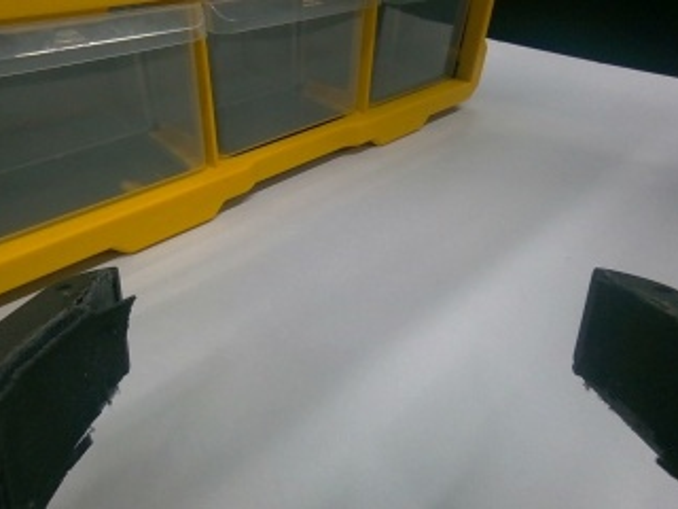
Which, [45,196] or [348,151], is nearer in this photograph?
[45,196]

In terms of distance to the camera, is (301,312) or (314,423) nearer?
(314,423)

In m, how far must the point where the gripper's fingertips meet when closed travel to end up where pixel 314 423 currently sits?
0.07

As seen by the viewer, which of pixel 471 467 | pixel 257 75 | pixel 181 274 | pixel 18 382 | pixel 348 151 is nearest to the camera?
pixel 18 382

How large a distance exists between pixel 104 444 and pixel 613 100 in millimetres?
484

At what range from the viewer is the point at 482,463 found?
6.17 inches

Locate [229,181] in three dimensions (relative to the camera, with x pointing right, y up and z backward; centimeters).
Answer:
(-6.0, 4.0, -24.9)

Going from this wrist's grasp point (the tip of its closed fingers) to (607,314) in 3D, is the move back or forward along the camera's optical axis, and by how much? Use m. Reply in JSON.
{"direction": "back", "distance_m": 0.041}

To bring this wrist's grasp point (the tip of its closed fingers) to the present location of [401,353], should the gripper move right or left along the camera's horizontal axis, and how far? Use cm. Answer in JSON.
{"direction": "right", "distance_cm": 2.3}

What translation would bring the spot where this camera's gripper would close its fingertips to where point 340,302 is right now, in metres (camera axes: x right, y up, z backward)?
(-0.002, -0.014, -0.097)

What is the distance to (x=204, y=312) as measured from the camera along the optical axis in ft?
0.66

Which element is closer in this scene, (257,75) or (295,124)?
(257,75)

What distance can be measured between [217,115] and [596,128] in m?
0.31

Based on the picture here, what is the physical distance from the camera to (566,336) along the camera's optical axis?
8.06 inches

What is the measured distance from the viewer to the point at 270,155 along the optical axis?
26.6cm

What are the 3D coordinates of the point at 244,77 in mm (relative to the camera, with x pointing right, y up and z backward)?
(-49, 92, -237)

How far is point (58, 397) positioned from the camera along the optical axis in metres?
0.07

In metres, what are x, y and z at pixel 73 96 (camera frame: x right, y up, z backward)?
(-0.108, 0.064, -0.179)

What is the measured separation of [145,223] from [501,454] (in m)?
0.18

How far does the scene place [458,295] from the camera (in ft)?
0.72

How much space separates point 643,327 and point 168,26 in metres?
0.19

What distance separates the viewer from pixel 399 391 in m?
0.18

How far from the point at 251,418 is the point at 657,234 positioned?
0.813ft

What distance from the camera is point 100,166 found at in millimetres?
202

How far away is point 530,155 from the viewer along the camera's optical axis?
0.34 meters

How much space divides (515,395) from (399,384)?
0.04m

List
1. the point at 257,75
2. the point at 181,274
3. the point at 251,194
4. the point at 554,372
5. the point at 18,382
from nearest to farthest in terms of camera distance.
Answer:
the point at 18,382, the point at 554,372, the point at 181,274, the point at 257,75, the point at 251,194
